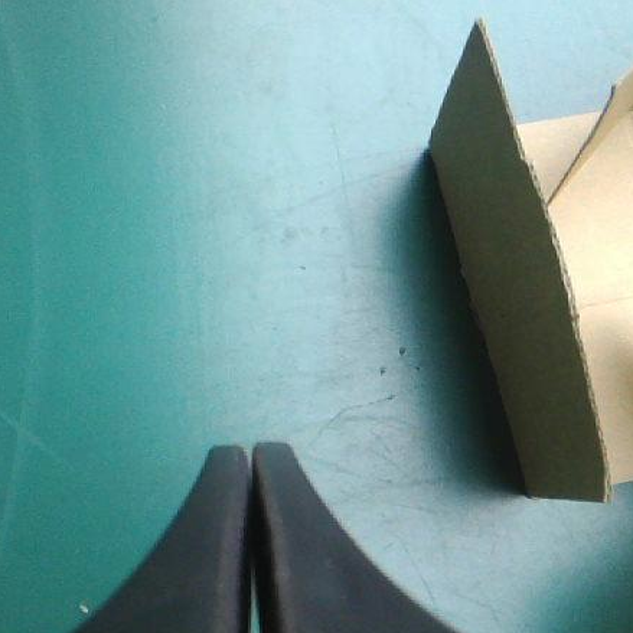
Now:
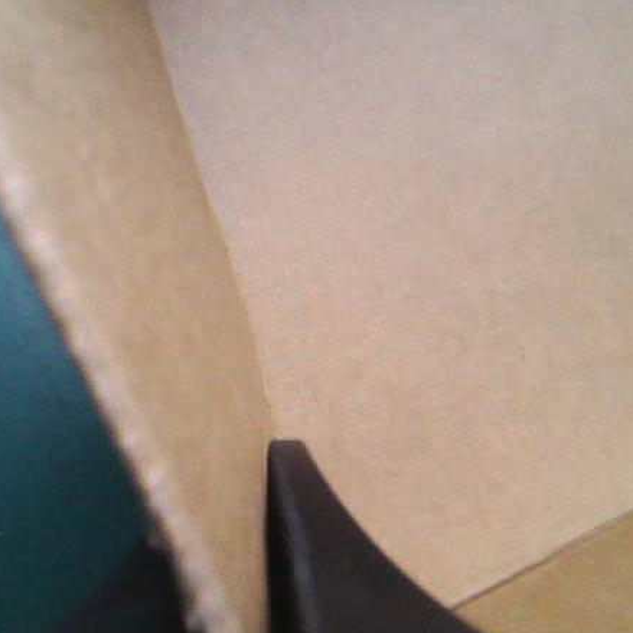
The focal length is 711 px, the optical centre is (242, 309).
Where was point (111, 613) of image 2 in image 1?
on the gripper
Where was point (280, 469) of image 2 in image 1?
on the gripper
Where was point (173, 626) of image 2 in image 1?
on the gripper
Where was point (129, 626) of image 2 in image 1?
on the gripper
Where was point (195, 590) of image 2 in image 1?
on the gripper
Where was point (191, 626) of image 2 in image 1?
on the gripper
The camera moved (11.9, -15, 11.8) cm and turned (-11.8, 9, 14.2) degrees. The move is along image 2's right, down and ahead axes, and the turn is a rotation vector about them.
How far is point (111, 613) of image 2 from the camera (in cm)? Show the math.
Same point in image 1: it moves with the camera, so can't triangulate
Depth ~ 7.1 cm
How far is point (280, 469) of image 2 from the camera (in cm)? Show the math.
Same point in image 1: it moves with the camera, so can't triangulate
Depth ~ 10.4 cm
